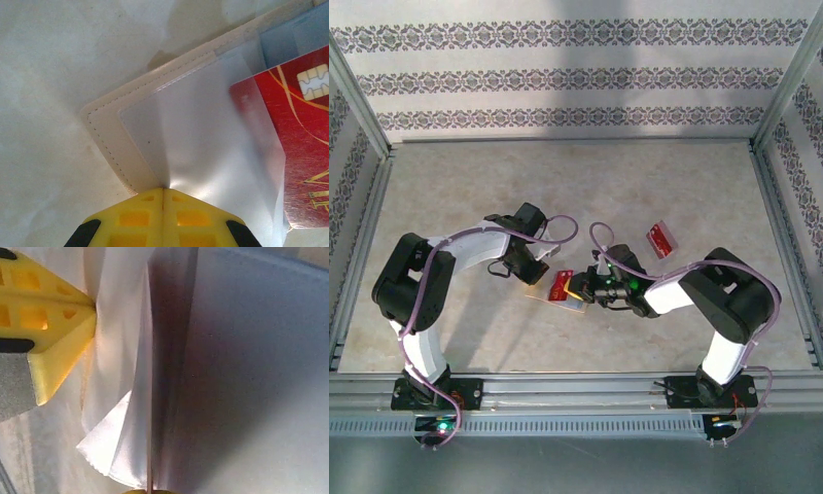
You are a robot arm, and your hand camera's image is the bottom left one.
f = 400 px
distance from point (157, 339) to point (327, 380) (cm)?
5.5 cm

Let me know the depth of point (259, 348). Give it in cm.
8.9 cm

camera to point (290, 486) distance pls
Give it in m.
0.090 m

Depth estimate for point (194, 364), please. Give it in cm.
10.9 cm

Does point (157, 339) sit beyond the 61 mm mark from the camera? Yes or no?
yes

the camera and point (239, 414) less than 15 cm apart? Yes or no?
yes

